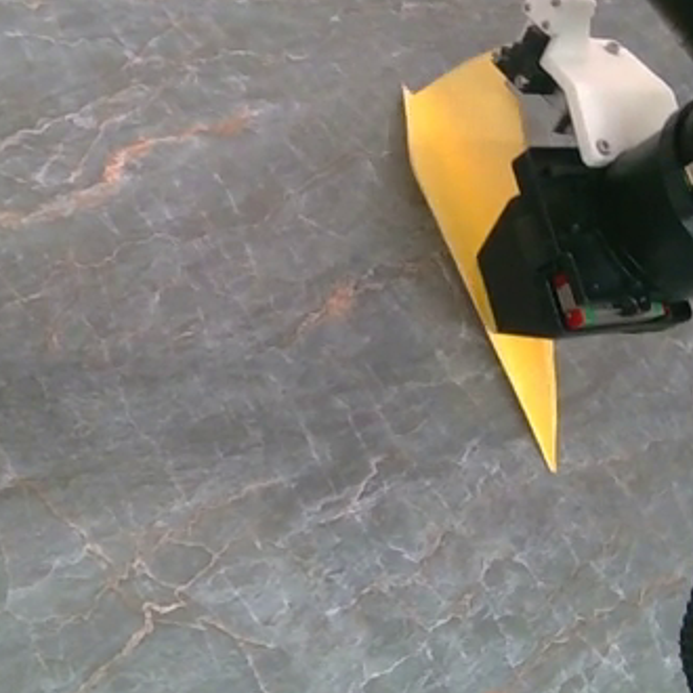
| sensor-to-paper at (463, 122) distance (mm) | 402 |
| the paper at (463, 122) left/right from fingers (mm; use signs: + is right) | +86 |
